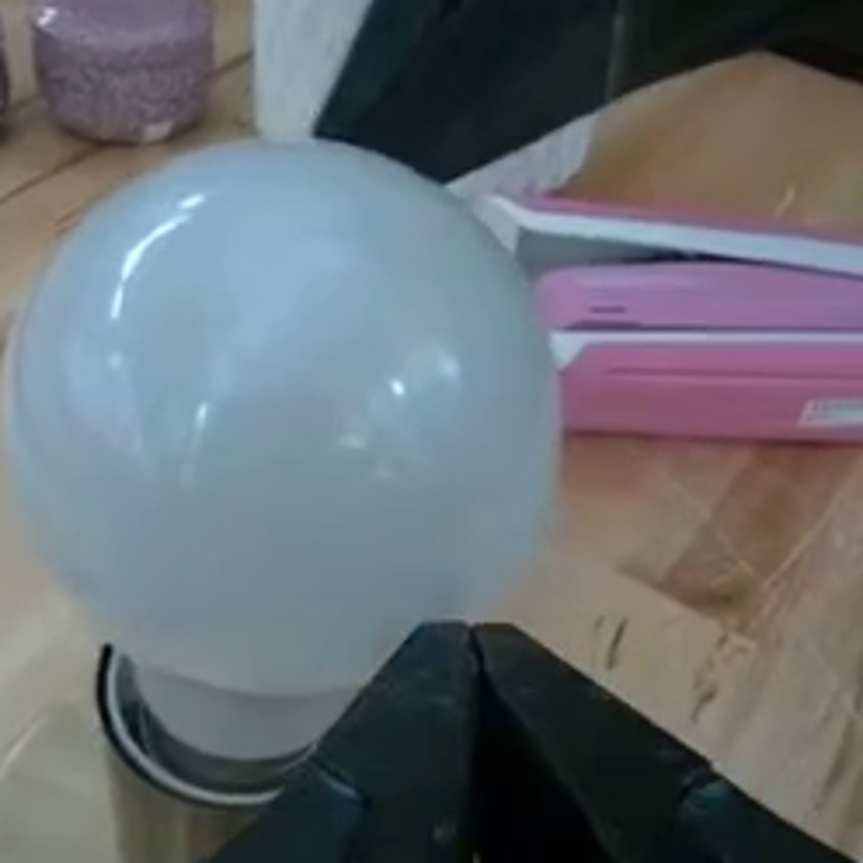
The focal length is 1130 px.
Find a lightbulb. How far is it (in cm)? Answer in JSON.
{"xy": [283, 433], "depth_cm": 10.9}
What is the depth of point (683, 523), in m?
0.288
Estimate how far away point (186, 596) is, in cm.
11.5
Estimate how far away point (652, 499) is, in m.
0.293
